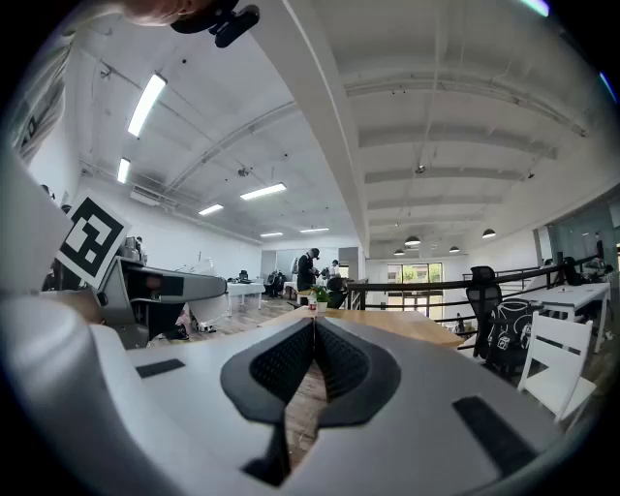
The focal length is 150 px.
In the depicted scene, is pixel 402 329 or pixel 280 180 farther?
pixel 280 180

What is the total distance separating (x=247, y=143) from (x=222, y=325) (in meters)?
3.757

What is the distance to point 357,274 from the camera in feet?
20.016

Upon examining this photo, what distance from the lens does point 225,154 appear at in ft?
9.077

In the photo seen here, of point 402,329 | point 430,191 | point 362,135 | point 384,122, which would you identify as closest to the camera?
point 402,329

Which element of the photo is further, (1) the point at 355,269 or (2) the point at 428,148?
(1) the point at 355,269

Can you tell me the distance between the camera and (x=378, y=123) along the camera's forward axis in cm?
203.2

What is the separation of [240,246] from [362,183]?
6.004 meters

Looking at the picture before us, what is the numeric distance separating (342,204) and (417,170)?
10.868ft

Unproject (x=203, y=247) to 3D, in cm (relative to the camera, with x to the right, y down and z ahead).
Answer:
(-444.8, 4.0, 519.4)

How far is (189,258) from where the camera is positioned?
15.163 ft

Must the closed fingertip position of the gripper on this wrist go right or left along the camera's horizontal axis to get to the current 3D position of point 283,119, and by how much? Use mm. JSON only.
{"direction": "left", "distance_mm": 459}

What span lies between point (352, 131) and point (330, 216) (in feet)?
13.933

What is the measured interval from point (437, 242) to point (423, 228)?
1.147 m

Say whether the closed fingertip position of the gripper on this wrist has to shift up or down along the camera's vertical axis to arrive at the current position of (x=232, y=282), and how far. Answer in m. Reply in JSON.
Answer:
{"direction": "down", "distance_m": 0.936}

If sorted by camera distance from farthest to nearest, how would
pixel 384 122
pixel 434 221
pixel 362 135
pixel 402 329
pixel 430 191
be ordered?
pixel 434 221, pixel 430 191, pixel 362 135, pixel 384 122, pixel 402 329

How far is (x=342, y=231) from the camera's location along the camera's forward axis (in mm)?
6611

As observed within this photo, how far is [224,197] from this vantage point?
466.3 centimetres

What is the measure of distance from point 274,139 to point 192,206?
4.252 meters

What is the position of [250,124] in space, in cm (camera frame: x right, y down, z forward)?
(-101.7, -199.8, 187.7)

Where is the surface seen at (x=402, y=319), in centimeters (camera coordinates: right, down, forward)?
(72.0, 58.3, 99.6)

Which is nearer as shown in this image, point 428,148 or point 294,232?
point 428,148

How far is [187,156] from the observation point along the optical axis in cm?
237.7

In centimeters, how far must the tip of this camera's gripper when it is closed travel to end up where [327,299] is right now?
131.2

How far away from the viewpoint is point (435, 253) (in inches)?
234.58

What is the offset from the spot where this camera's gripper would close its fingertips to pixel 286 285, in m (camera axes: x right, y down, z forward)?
(-1.167, 1.677, 6.240)

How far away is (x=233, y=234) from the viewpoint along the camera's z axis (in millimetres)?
6283
